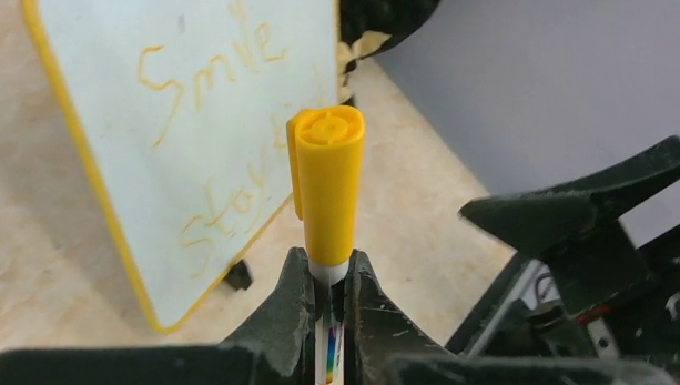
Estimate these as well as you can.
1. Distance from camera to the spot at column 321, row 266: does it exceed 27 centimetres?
No
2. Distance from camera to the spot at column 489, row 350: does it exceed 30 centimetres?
Yes
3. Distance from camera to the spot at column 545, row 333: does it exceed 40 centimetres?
Yes
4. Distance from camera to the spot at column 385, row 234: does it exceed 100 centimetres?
No
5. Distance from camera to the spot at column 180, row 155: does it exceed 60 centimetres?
No
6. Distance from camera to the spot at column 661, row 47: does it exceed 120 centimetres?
No
